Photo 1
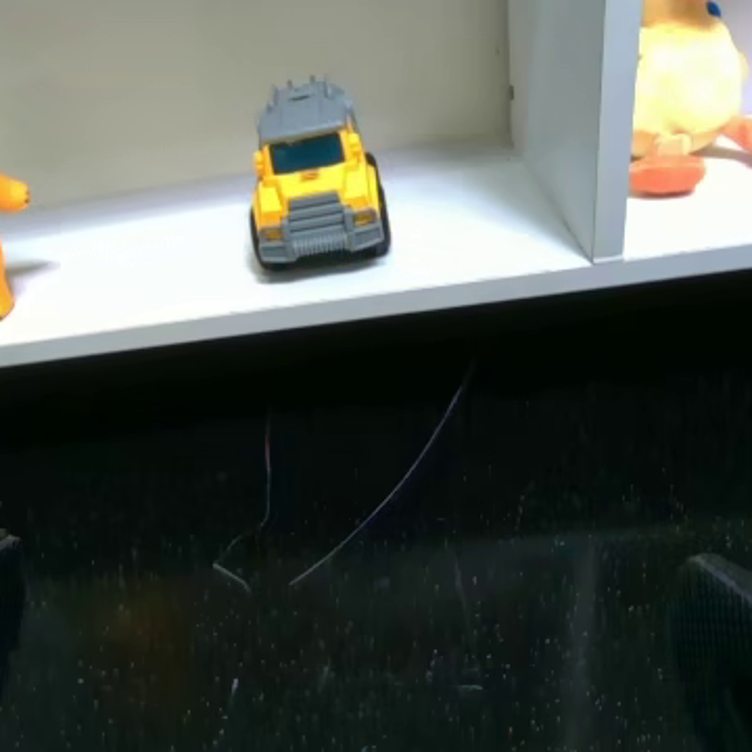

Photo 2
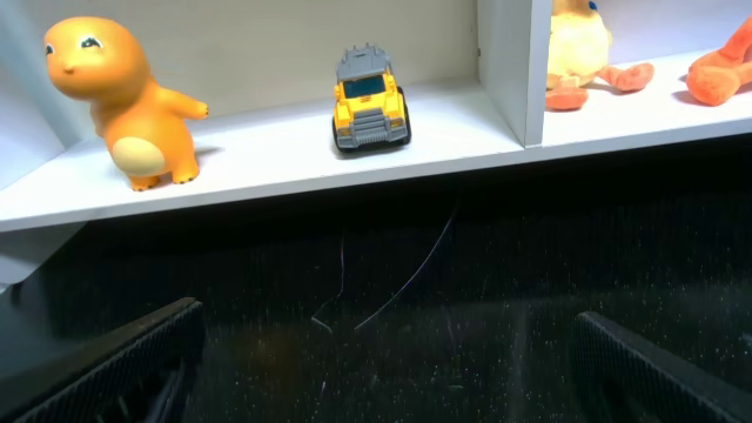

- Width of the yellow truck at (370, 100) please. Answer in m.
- Approximately 0.057m
